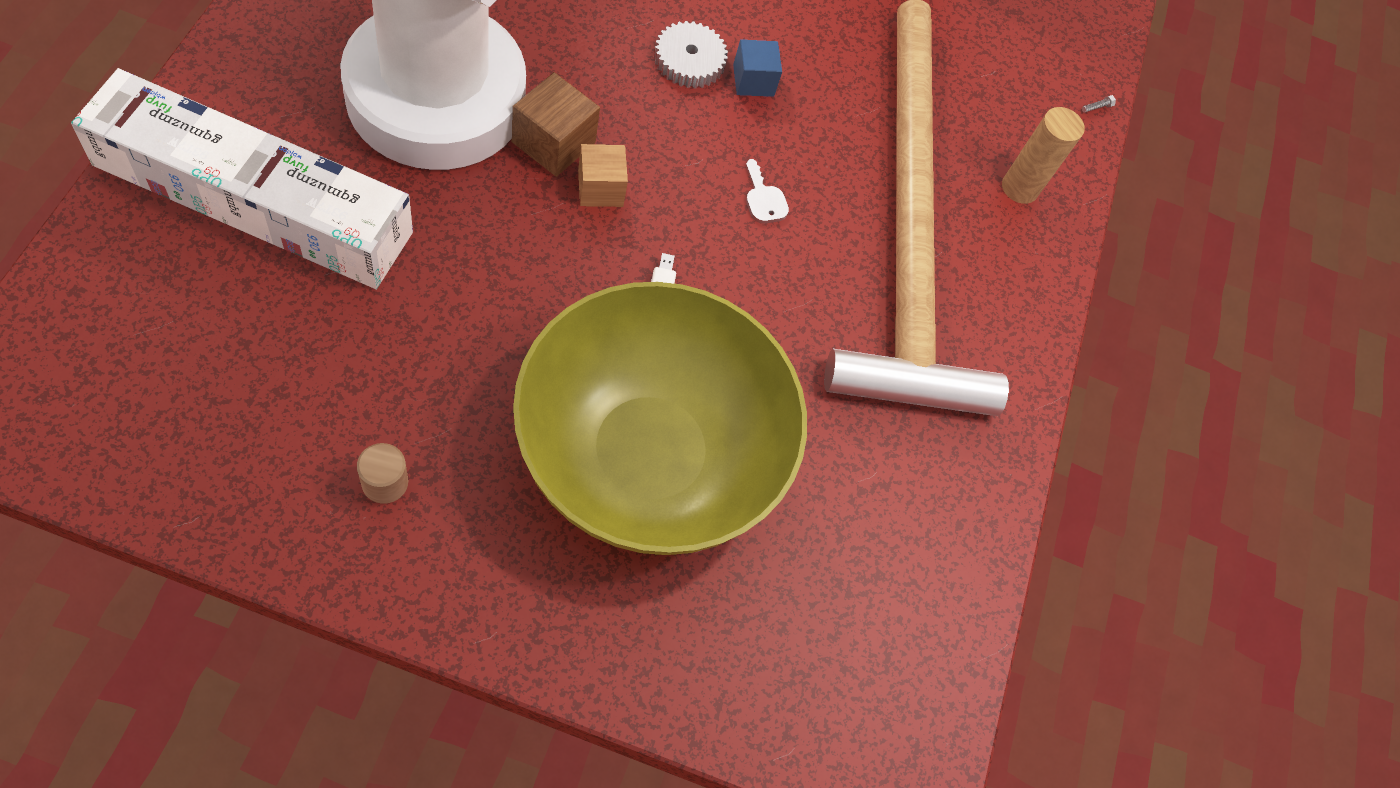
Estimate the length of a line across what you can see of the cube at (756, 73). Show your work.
Physical span ≈ 3.7 cm
Opposite edges: (756, 95), (758, 40)
Apparent span = √((758 − 756)² + (95 − 40)²) = 55 px
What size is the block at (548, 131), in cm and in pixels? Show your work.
Physical span ≈ 5.2 cm
Opposite edges: (530, 155), (579, 91)
Apparent span = √((579 − 530)² + (155 − 91)²) = 81 px
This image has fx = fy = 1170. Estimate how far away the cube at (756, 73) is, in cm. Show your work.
Distance = focal length × physical span ÷ apparent span = 1170 × 3.7 ÷ 55 = 78.7 cm
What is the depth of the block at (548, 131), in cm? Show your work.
Distance = focal length × physical span ÷ apparent span = 1170 × 5.2 ÷ 81 = 75.1 cm
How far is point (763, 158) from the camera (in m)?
0.800
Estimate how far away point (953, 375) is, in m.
0.719
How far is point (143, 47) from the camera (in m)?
1.707
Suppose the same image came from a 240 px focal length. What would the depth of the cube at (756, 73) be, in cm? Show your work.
Distance = focal length × physical span ÷ apparent span = 240 × 3.7 ÷ 55 = 16.1 cm
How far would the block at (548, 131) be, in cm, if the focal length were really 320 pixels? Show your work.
Distance = focal length × physical span ÷ apparent span = 320 × 5.2 ÷ 81 = 20.5 cm
